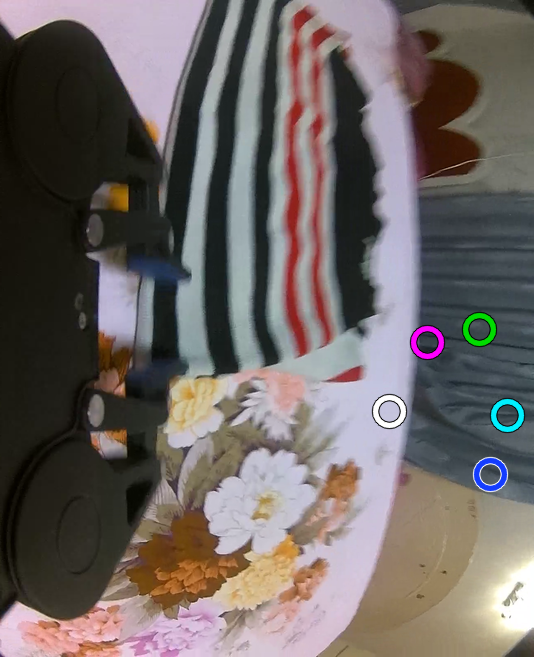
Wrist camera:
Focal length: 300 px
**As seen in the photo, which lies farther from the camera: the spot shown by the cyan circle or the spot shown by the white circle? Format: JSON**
{"answer": "spot shown by the cyan circle"}

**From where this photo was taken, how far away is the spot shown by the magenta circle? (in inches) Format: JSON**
{"answer_in": 52.0}

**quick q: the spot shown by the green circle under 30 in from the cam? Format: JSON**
{"answer": false}

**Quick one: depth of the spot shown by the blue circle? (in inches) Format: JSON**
{"answer_in": 37.6}

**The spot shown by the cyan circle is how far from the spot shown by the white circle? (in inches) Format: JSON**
{"answer_in": 42.0}

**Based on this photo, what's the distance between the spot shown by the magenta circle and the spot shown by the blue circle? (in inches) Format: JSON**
{"answer_in": 29.2}

